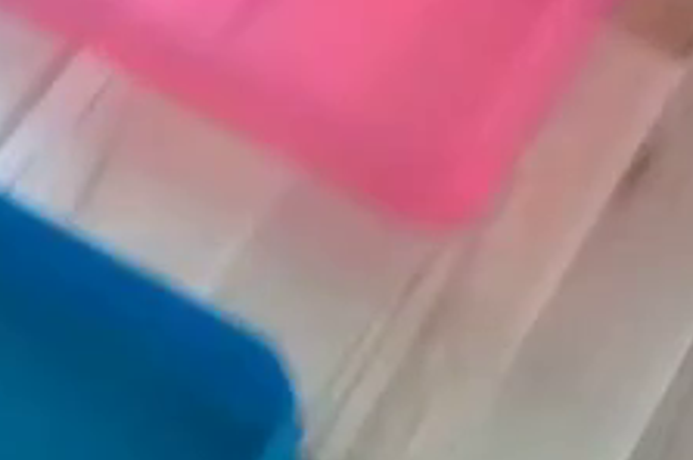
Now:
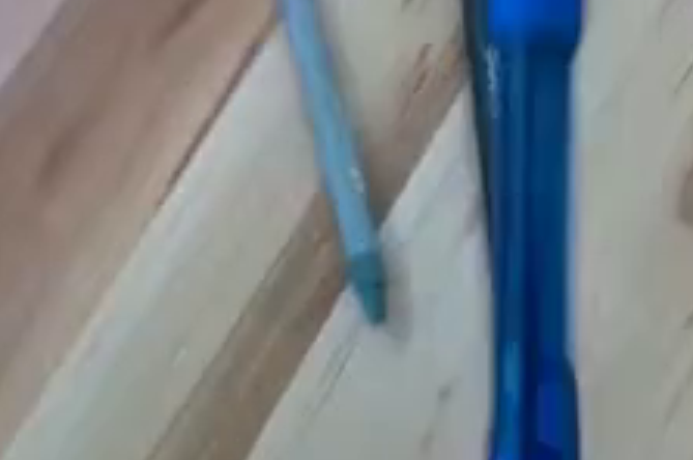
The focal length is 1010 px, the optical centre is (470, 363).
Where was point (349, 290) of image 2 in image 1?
out of view
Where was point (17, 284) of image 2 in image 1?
out of view
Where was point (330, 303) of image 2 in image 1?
out of view
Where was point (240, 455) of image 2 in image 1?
out of view
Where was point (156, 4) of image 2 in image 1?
out of view
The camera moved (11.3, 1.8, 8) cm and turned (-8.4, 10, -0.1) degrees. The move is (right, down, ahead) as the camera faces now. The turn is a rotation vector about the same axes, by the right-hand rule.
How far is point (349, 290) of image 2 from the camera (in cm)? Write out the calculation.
Match in image 1: out of view, so can't triangulate
Depth: about 22.6 cm
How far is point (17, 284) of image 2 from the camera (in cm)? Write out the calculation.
Match in image 1: out of view, so can't triangulate
Depth: about 21.6 cm
